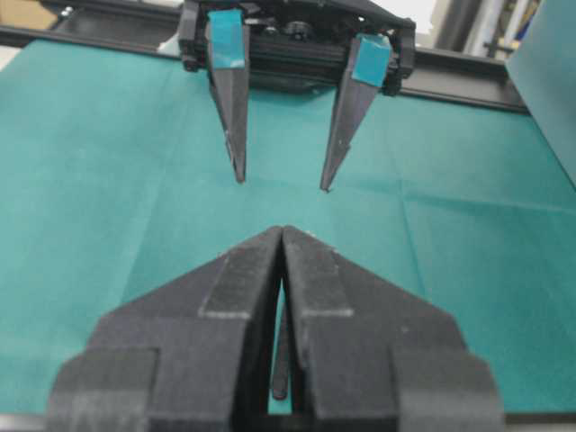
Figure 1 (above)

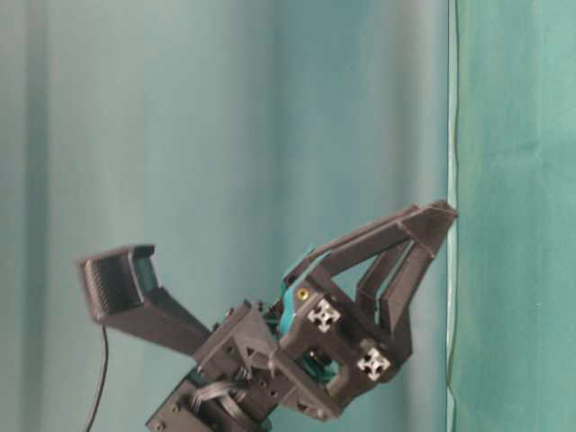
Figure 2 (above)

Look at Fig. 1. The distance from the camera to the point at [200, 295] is 89 millimeters.
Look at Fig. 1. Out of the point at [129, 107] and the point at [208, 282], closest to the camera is the point at [208, 282].
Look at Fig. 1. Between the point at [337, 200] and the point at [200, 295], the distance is 511 millimeters.
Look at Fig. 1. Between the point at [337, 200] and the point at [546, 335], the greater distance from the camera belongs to the point at [337, 200].
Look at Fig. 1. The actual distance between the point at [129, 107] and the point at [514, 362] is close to 488 millimeters.
